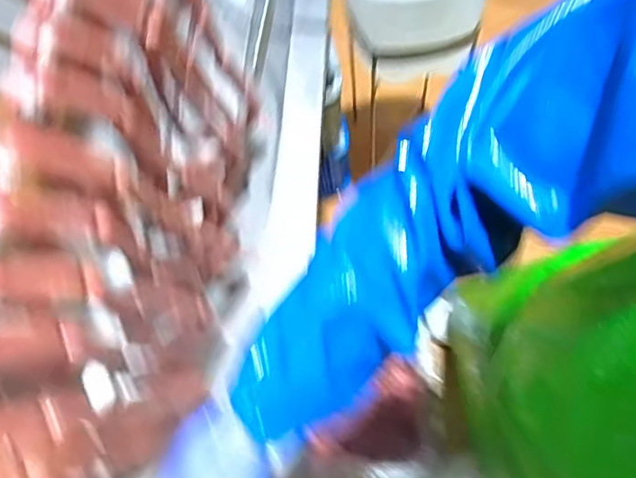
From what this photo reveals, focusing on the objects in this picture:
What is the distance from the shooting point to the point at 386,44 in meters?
1.068

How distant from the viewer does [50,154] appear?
43.5 centimetres

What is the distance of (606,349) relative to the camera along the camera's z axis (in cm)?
35.2

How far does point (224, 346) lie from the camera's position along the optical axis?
0.865 metres

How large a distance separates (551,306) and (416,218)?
0.241 m

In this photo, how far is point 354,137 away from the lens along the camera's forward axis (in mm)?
1630

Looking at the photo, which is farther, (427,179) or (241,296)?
(241,296)

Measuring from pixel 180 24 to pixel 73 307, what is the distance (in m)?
0.353

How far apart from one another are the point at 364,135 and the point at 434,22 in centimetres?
64.6

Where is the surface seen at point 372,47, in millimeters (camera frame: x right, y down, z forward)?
(115, -400, 1089)

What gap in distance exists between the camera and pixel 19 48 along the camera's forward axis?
43.4 centimetres

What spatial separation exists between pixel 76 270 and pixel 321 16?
0.789 meters

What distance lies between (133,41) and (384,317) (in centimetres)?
36.6

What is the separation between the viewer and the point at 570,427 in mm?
449

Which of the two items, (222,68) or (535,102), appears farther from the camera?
(222,68)

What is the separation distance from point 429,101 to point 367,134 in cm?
23.7

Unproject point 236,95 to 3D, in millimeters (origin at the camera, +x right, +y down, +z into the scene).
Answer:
(-120, -216, 804)

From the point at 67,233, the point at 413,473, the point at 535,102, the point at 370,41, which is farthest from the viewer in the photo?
the point at 370,41

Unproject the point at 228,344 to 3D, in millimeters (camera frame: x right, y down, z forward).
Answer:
(-134, 157, 866)

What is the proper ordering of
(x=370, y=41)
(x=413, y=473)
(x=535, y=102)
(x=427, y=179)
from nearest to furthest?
(x=535, y=102) → (x=427, y=179) → (x=413, y=473) → (x=370, y=41)

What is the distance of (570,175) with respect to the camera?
277mm

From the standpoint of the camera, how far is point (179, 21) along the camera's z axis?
618 mm

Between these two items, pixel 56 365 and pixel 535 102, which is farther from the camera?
pixel 56 365
